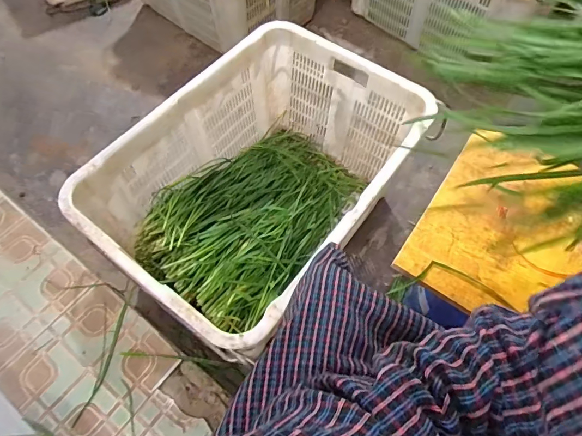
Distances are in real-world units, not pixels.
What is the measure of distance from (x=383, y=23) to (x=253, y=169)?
0.828m

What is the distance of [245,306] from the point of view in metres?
0.883

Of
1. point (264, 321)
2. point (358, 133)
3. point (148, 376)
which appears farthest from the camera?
point (358, 133)

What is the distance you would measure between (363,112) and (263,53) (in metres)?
0.291

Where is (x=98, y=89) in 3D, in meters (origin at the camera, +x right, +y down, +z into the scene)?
(-0.635, -0.424, 1.301)

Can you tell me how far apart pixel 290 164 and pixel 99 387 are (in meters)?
0.703

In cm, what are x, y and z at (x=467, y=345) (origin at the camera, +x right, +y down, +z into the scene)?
(12.4, 9.0, 27.8)

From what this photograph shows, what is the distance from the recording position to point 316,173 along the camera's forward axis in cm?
112.8

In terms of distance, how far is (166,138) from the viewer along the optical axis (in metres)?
0.870

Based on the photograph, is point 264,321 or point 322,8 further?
point 322,8

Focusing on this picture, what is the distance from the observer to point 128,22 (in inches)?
60.12

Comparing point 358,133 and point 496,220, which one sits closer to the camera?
point 496,220

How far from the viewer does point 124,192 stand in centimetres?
84.4

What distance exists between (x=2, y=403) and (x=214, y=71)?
2.524ft

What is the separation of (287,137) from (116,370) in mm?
784

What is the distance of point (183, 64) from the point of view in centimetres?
136.1

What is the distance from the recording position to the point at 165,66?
4.482 ft

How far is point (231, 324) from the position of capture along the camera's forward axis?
871 mm

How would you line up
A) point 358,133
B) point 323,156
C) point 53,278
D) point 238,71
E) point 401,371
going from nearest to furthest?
point 401,371 → point 53,278 → point 238,71 → point 358,133 → point 323,156

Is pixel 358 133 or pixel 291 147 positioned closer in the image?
pixel 358 133

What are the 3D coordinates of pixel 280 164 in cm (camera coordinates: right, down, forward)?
(-3.0, -15.3, 112.3)

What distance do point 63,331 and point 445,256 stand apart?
28.48 inches

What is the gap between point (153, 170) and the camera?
0.894 metres
